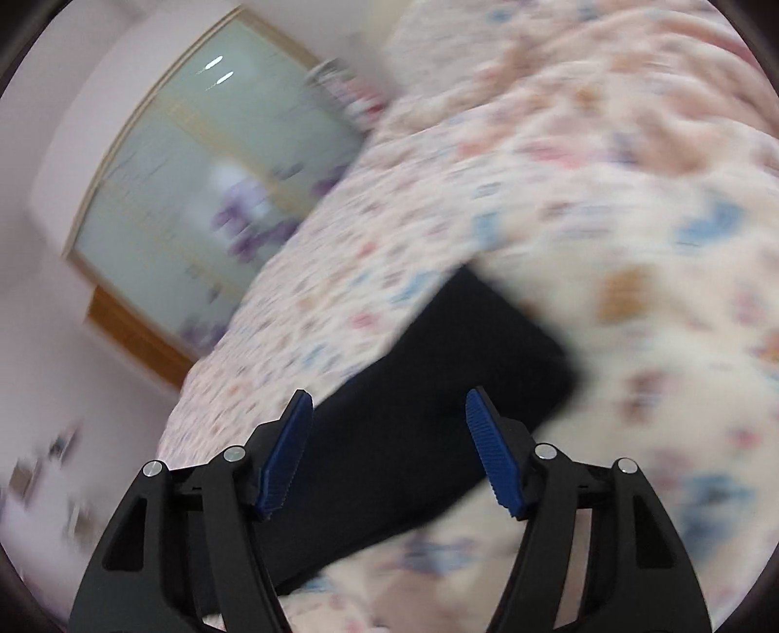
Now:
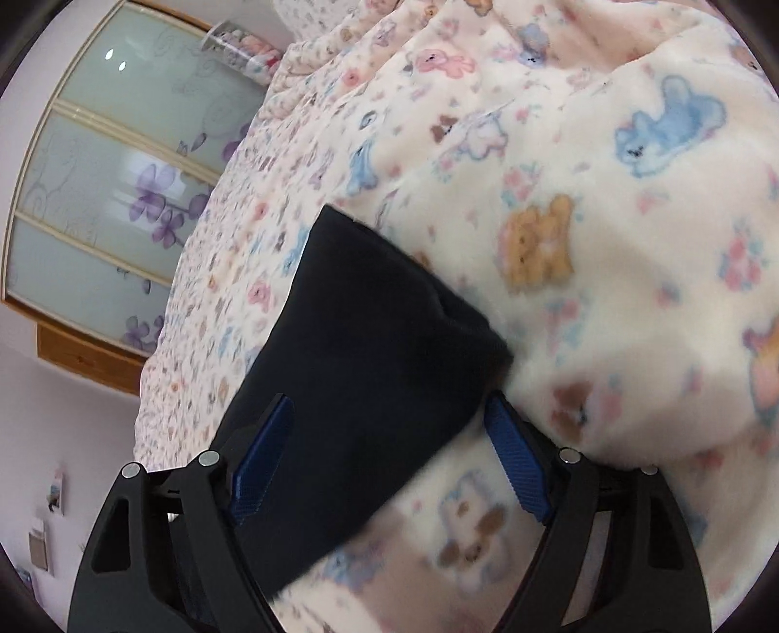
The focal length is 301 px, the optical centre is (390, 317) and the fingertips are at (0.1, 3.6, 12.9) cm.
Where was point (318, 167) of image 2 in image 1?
[438, 222]
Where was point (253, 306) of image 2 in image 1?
[355, 330]
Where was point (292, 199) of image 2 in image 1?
[407, 245]
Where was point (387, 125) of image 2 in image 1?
[513, 199]
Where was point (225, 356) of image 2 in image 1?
[312, 369]
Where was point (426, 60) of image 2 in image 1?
[541, 149]
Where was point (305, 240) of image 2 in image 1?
[424, 284]
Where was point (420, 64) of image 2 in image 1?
[536, 151]
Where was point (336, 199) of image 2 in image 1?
[460, 255]
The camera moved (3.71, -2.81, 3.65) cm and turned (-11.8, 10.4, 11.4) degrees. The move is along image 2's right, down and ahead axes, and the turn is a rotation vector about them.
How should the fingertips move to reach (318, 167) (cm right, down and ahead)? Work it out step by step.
Same point in image 1: (438, 222)
Lens distortion: too large to triangulate
Depth by eye ≈ 25.3 cm
Right of the camera ≈ -6.8 cm
Down from the camera ≈ -14.1 cm
Offset = (right, down, depth) - fingertips = (-6.8, -14.1, 25.3) - (0.1, 3.6, 12.9) = (-6.9, -17.7, 12.4) cm
If I closed now, would that point be between the fingertips? no
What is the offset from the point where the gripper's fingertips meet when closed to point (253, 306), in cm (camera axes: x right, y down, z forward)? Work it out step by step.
Same point in image 1: (355, 330)
Lens distortion: too large to triangulate
Depth by eye ≈ 27.2 cm
Right of the camera ≈ -13.4 cm
Down from the camera ≈ -1.1 cm
Offset = (right, down, depth) - fingertips = (-13.4, -1.1, 27.2) - (0.1, 3.6, 12.9) = (-13.5, -4.7, 14.3) cm
If I closed now, would that point be between the fingertips? no
